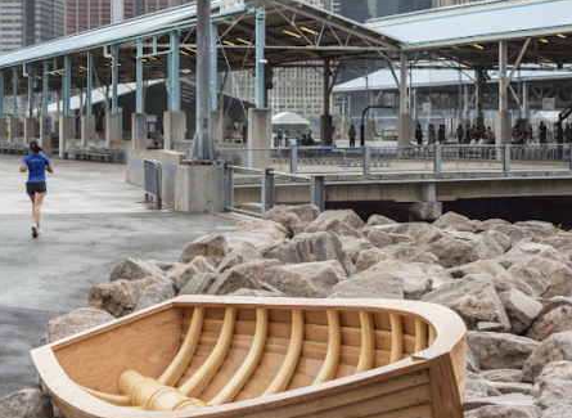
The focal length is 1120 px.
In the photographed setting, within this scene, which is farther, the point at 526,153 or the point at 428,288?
the point at 526,153

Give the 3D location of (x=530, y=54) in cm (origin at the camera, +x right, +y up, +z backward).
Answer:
(1121, 712, -5325)

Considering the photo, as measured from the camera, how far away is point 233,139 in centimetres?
6084

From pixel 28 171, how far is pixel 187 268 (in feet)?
22.6

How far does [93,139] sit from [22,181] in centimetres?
2332

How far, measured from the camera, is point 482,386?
8761mm

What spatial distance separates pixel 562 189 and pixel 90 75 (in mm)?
29375

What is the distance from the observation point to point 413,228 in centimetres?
2114

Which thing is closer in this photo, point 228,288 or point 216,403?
point 216,403

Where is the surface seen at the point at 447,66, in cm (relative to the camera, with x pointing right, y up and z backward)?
(802, 712, -5713)

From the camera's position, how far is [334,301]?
8059 millimetres

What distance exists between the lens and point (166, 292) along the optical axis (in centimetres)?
1194

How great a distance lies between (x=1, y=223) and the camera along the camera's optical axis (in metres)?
22.8

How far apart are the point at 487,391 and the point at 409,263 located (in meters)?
6.69

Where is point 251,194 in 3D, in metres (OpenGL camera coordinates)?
(-0.96, 0.39, -31.01)

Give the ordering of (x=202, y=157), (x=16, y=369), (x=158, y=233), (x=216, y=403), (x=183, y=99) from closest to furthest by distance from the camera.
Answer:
1. (x=216, y=403)
2. (x=16, y=369)
3. (x=158, y=233)
4. (x=202, y=157)
5. (x=183, y=99)

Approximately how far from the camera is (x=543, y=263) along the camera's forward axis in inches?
590

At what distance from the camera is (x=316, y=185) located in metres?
26.1

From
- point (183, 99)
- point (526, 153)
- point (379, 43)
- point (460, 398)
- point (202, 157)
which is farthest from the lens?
point (183, 99)

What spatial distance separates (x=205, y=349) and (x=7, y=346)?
10.8 ft

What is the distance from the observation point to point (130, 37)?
2031 inches

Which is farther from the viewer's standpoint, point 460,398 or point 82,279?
point 82,279

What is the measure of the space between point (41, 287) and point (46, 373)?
718cm
